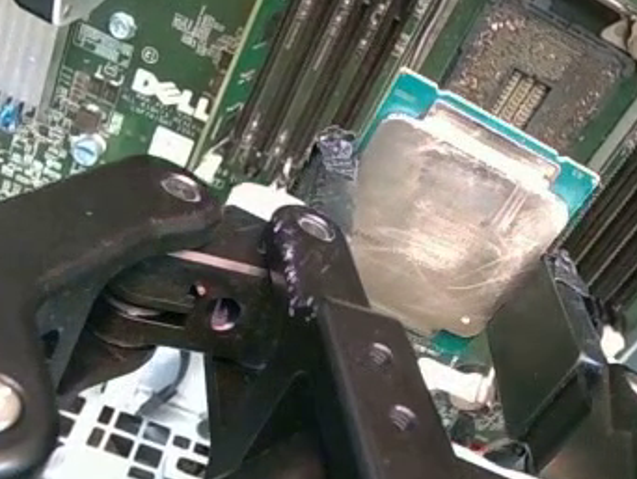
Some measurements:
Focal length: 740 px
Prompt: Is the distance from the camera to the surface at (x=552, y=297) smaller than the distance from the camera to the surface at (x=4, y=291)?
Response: No

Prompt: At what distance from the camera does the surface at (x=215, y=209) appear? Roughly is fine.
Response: Roughly 108 millimeters

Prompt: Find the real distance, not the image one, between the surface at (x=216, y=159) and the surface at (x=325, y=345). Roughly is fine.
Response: Roughly 163 millimeters

